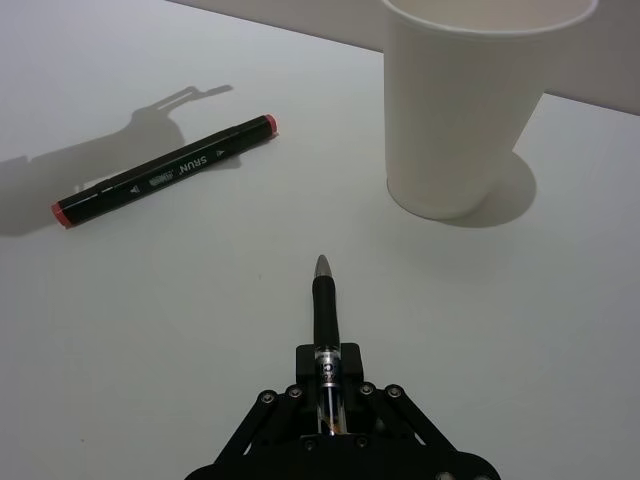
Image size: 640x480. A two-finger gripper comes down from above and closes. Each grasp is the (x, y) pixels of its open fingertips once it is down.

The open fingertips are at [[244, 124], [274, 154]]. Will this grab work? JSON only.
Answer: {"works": false, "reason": "off_balance"}

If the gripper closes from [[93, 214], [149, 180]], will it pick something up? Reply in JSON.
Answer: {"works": false, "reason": "too_narrow"}

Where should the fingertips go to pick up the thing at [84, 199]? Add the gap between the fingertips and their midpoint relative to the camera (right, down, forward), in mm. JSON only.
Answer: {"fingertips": [[140, 158], [182, 204]], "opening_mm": 61, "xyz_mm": [-107, -41, 267]}

